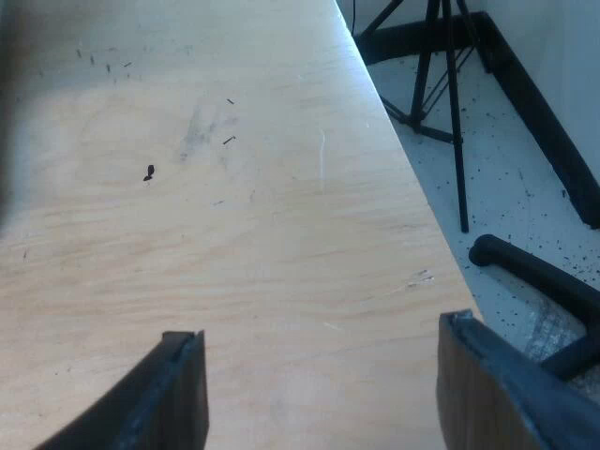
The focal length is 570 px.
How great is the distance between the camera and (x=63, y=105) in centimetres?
41.0

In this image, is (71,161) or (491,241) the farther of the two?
(491,241)

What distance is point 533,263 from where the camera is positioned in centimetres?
122.3

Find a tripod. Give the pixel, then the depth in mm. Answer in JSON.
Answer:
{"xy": [452, 112], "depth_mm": 1384}

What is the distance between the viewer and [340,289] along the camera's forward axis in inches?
12.57

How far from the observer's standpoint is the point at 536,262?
1222 millimetres

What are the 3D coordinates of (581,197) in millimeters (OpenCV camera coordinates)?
(638, -89, 1351)

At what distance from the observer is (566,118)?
1.346m

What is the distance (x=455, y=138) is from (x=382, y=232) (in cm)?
112.9

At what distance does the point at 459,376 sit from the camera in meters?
0.110

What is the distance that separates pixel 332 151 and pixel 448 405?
0.277 meters

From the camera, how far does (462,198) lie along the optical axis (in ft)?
4.506

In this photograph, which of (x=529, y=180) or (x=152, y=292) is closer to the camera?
(x=152, y=292)

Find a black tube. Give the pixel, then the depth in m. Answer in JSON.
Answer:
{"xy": [534, 267], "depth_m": 1.219}

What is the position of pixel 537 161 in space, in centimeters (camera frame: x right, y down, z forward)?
(57.6, -18.6, 145.2)

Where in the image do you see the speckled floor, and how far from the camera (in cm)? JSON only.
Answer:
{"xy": [506, 169], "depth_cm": 144.5}

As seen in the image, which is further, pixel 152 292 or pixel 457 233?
pixel 457 233

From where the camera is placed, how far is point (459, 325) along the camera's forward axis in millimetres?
116

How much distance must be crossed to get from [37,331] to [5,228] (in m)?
0.078

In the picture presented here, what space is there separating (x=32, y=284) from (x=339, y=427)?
0.621 ft
